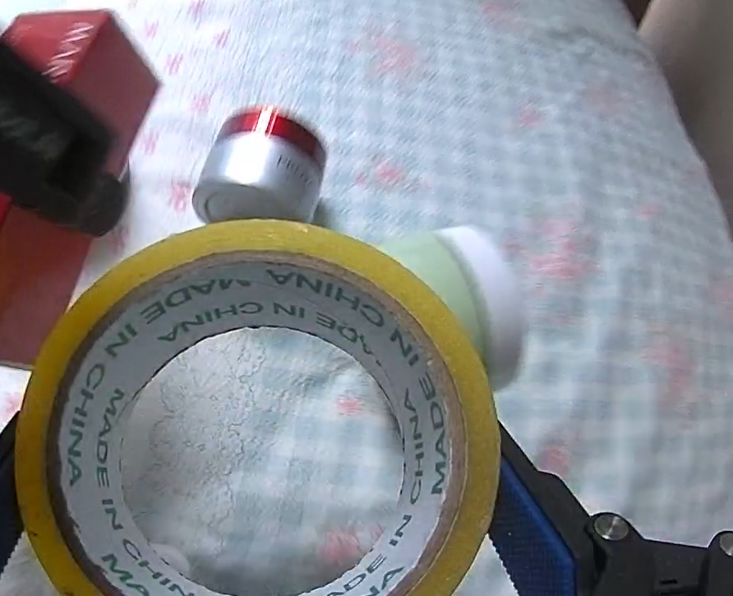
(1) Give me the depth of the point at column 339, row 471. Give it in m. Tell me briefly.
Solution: Approximately 0.196 meters.
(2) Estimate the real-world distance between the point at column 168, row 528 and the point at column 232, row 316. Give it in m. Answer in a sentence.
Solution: My estimate is 0.117 meters.
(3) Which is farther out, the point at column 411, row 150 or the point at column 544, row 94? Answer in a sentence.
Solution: The point at column 544, row 94 lies farther out.
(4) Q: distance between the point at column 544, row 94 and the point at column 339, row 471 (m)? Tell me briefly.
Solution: 0.269 meters or so.
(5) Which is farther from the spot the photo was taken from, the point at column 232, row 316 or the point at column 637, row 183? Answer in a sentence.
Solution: The point at column 637, row 183, it's more distant.
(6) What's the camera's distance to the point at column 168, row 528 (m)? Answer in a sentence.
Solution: That's 0.172 meters.
